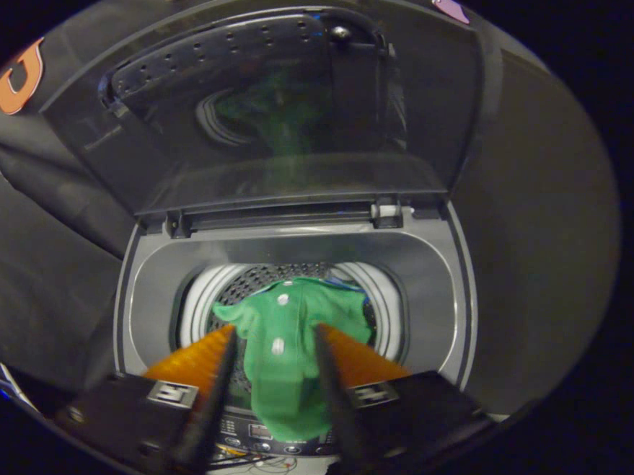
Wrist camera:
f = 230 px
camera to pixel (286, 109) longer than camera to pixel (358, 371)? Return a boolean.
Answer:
True
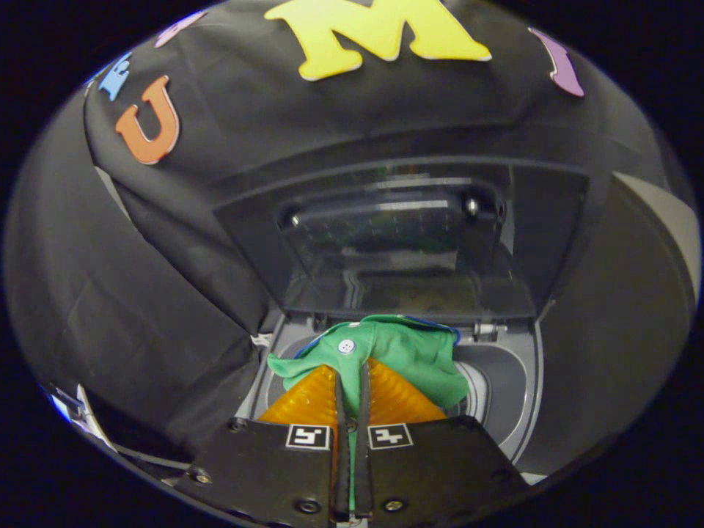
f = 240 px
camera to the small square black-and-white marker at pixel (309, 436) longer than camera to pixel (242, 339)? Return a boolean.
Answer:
False
